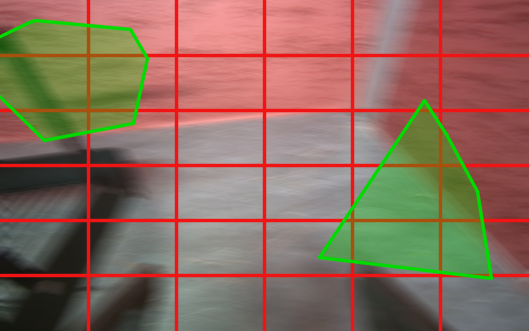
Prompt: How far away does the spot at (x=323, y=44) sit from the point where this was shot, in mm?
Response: about 403 mm

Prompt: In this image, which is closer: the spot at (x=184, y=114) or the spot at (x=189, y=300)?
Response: the spot at (x=189, y=300)

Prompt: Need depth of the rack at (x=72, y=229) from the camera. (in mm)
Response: about 167 mm

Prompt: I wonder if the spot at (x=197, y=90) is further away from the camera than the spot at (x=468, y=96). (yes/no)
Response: yes

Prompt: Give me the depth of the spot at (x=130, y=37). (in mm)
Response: about 355 mm

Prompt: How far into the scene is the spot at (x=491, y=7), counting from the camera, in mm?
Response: about 242 mm

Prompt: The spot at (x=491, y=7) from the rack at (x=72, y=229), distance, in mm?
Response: about 486 mm

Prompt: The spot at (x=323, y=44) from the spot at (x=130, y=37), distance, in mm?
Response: about 367 mm

